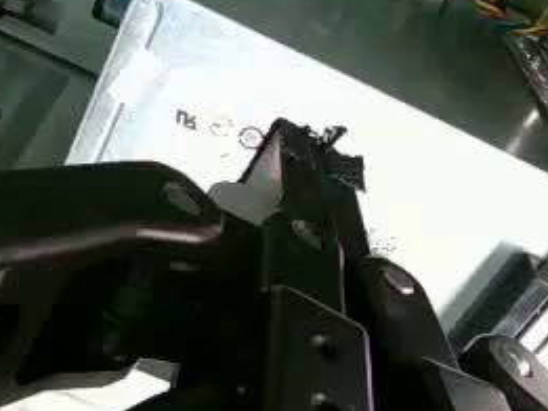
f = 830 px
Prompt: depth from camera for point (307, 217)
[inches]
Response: 5.1 inches

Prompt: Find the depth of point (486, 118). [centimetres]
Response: 22.9 centimetres

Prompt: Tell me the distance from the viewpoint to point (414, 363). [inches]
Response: 4.1 inches

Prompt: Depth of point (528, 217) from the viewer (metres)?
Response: 0.222 metres

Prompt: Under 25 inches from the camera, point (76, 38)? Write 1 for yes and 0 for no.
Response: 1

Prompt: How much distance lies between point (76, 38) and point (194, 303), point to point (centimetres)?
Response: 27.0 centimetres

